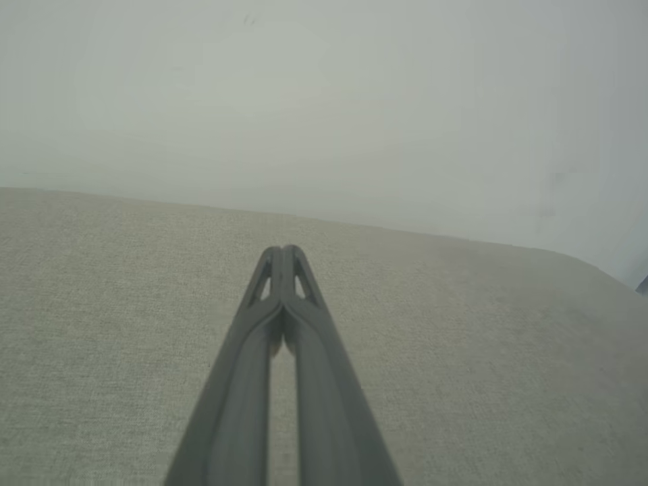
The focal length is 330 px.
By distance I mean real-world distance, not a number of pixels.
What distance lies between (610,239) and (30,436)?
120.0 centimetres

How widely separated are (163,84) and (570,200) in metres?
0.923

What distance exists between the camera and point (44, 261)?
27.1cm

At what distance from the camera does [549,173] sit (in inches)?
30.33

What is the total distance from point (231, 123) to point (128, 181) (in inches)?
8.94

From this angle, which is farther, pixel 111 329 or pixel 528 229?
pixel 528 229

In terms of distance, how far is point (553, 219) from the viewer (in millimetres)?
842

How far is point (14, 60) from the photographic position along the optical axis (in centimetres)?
45.8

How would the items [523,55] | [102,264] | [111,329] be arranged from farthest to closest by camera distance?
[523,55], [102,264], [111,329]

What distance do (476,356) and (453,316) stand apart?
4.9 centimetres

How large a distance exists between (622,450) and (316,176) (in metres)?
0.552

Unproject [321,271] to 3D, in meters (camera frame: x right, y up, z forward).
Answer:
(-0.003, -0.031, 0.363)

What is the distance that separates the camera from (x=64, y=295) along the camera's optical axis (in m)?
0.246

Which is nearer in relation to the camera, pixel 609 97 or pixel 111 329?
pixel 111 329

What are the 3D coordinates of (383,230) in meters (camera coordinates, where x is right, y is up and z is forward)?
(0.090, 0.020, 0.515)

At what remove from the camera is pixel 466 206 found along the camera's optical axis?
2.532 feet

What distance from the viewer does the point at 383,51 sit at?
568 mm

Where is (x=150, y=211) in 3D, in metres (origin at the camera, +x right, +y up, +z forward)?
(-0.220, 0.040, 0.402)

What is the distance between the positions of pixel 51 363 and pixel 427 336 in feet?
0.975

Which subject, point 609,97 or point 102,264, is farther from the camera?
point 609,97

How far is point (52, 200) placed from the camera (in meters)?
0.374

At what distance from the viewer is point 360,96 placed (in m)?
0.599

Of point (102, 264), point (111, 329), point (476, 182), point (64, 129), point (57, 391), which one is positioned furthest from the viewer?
point (476, 182)
